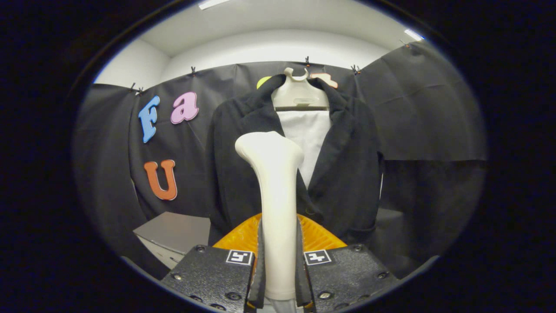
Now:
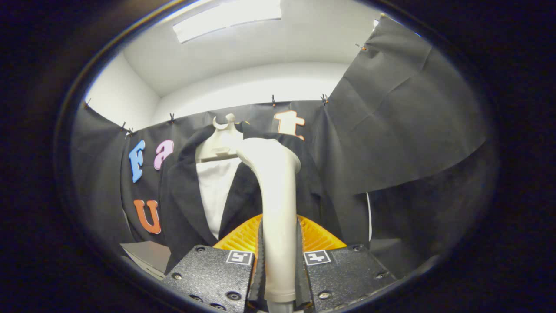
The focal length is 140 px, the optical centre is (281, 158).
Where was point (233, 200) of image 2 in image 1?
[331, 151]
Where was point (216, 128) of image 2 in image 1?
[289, 79]
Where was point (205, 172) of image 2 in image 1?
[288, 122]
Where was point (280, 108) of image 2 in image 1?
[314, 69]
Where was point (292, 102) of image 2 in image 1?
[326, 66]
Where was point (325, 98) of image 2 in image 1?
[356, 69]
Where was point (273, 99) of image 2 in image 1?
[307, 60]
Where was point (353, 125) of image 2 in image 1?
[384, 100]
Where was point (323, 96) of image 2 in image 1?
[354, 67]
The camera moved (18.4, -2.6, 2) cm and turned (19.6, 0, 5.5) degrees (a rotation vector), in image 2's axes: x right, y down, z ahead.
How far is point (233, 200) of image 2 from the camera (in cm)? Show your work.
In image 1: (331, 151)
Lens distortion: too large to triangulate
Estimated depth ≈ 23.0 cm
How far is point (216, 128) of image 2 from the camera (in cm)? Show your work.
In image 1: (289, 79)
Lens distortion: too large to triangulate
Estimated depth ≈ 33.8 cm
